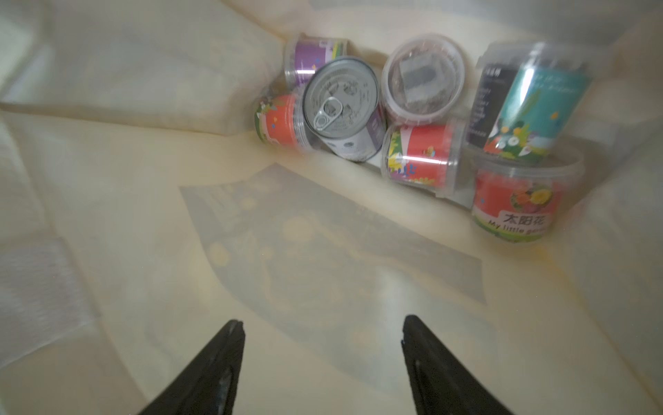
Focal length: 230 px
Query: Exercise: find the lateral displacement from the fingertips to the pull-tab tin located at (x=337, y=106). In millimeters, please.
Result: 10 millimetres right.
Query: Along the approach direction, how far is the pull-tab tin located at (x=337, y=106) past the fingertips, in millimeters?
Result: 172 millimetres.
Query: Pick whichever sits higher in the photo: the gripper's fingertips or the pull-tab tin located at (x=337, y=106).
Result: The pull-tab tin located at (x=337, y=106).
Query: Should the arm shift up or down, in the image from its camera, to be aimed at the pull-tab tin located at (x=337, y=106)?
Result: Up.
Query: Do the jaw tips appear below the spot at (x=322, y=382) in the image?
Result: No.
